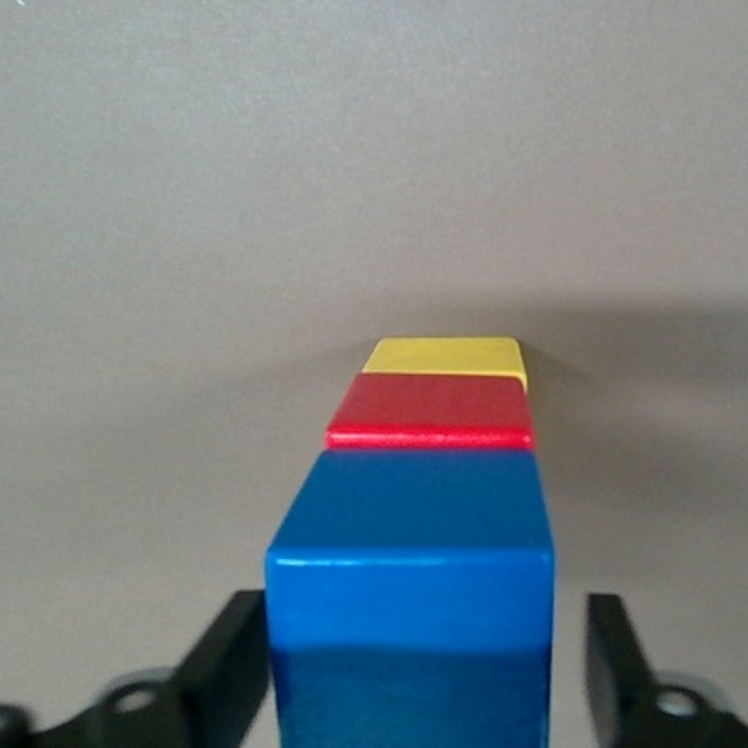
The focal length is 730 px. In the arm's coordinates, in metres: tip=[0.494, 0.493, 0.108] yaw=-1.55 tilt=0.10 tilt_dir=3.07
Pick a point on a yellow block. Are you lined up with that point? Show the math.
Yellow block: at (399, 354)
Going straight down, the gripper lands at: (434, 627)
Offset right in the picture: about -0.015 m
Offset up in the picture: about 0.044 m
Picture right, in the arm's axes = (cos(yaw), sin(yaw)) = (cos(-1.55), sin(-1.55)) = (0.021, -1.000)
Picture up, in the arm's axes = (-sin(yaw), cos(yaw)) = (1.000, 0.021)
Move = offset right * picture right + offset up * picture up = -0.015 * (0.021, -1.000) + 0.044 * (1.000, 0.021) = (0.044, 0.016) m
Goal = tip + move = (0.494, 0.493) + (0.044, 0.016) = (0.538, 0.509) m
Distance to move = sqrt(0.044^2 + 0.016^2) = 0.047 m
Lined up (within 0.02 m)? 0.047 >= 0.02, so no
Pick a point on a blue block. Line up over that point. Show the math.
Blue block: at (408, 565)
Going straight down, the gripper lands at: (434, 627)
Offset right in the picture: about 0.000 m
Offset up in the picture: about 0.034 m
Picture right, in the arm's axes = (cos(yaw), sin(yaw)) = (cos(-1.55), sin(-1.55)) = (0.021, -1.000)
Picture up, in the arm's axes = (-sin(yaw), cos(yaw)) = (1.000, 0.021)
Move = offset right * picture right + offset up * picture up = 0.000 * (0.021, -1.000) + 0.034 * (1.000, 0.021) = (0.034, 0.001) m
Goal = tip + move = (0.494, 0.493) + (0.034, 0.001) = (0.528, 0.494) m
Distance to move = sqrt(0.034^2 + 0.001^2) = 0.034 m
Lined up before moving (within 0.02 m)? 0.034 >= 0.02, so no
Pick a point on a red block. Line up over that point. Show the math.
Red block: at (388, 410)
Going straight down, the gripper lands at: (434, 627)
Offset right in the picture: about -0.011 m
Offset up in the picture: about 0.043 m
Picture right, in the arm's axes = (cos(yaw), sin(yaw)) = (cos(-1.55), sin(-1.55)) = (0.021, -1.000)
Picture up, in the arm's axes = (-sin(yaw), cos(yaw)) = (1.000, 0.021)
Move = offset right * picture right + offset up * picture up = -0.011 * (0.021, -1.000) + 0.043 * (1.000, 0.021) = (0.043, 0.012) m
Goal = tip + move = (0.494, 0.493) + (0.043, 0.012) = (0.537, 0.505) m
Distance to move = sqrt(0.043^2 + 0.012^2) = 0.045 m
Lined up before moving (within 0.02 m)? 0.045 >= 0.02, so no
